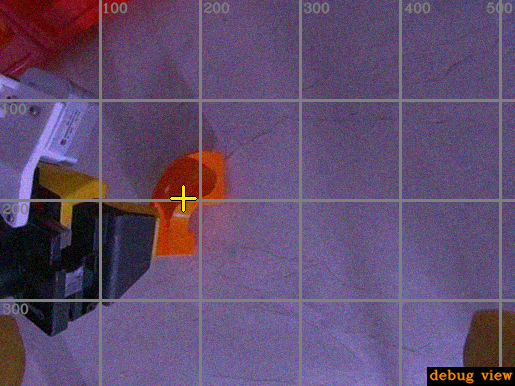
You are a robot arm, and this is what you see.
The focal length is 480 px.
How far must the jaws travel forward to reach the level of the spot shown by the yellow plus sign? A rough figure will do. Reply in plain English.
That'd be 189 mm.
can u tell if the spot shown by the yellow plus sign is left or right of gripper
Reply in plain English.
I'd say left.
